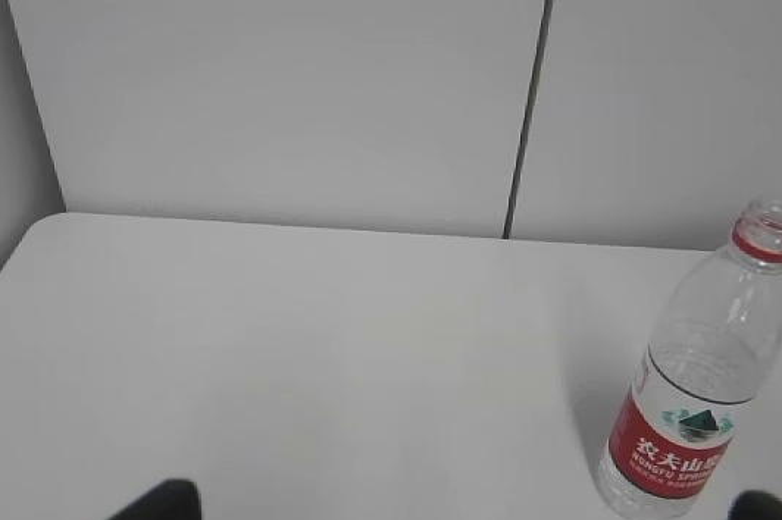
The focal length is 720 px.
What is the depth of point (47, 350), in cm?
48.5
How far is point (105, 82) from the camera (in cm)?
54.3
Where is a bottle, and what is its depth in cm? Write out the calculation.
Location: (713, 348)
Edges: (653, 336), (758, 388)
Size in pixels = sqrt((758 - 653)**2 + (388 - 336)**2) = 117 px
True size ~ 5.2 cm
Distance from the camera = focal length * true size / size in pixels = 720 * 5.2 / 117 = 32.0 cm
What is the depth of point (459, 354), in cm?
51.6
